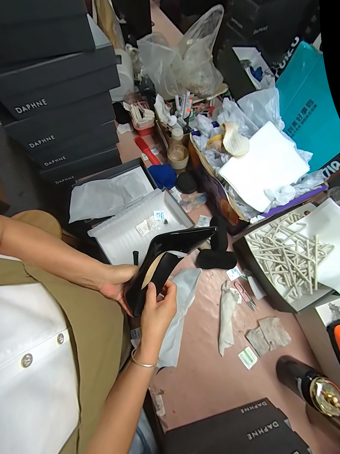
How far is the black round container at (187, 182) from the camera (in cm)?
70.6
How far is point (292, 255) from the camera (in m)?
0.54
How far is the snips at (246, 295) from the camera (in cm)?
58.0
